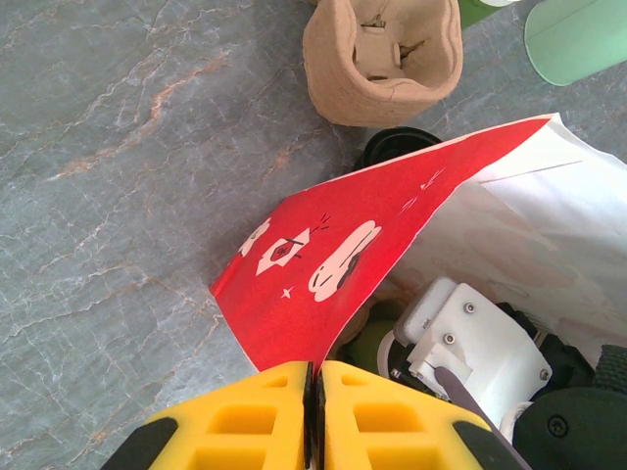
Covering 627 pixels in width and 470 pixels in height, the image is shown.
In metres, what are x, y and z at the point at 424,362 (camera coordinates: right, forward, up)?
(0.057, 0.189, -0.063)

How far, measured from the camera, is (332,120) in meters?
0.324

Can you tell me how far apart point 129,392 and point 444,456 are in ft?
1.027

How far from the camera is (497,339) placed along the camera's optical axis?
201 millimetres

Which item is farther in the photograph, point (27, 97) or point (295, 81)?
point (295, 81)

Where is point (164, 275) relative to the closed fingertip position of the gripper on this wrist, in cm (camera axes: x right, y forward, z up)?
(-12.0, 22.3, 0.2)

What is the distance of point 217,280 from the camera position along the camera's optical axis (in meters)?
0.323

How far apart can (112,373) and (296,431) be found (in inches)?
11.66

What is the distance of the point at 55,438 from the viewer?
287 mm

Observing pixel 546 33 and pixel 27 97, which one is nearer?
pixel 27 97

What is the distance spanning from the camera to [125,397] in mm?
304

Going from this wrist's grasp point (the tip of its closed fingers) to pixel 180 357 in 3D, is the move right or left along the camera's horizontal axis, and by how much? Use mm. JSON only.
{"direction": "left", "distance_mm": 107}

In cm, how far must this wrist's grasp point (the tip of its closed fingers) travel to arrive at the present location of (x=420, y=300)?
12.3

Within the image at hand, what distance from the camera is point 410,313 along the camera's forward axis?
20.2 centimetres

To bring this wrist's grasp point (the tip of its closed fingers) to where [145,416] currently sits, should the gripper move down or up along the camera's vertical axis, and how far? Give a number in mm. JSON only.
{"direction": "down", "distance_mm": 111}

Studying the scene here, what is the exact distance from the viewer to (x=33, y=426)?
28.2cm

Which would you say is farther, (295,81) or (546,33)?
(546,33)

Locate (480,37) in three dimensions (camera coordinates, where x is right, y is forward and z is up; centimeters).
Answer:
(19.8, 43.9, 22.8)

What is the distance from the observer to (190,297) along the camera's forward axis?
1.059 feet

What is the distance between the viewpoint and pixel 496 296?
0.760 feet

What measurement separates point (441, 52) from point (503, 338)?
21.4cm

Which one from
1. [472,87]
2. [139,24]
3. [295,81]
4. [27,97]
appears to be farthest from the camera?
[472,87]

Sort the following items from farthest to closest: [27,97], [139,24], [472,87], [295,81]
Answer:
1. [472,87]
2. [295,81]
3. [139,24]
4. [27,97]

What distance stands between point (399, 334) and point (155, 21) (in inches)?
12.31

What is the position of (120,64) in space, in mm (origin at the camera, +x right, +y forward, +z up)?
(-152, 308, 139)

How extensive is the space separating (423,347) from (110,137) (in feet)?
0.911

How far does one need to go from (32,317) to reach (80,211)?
85 mm
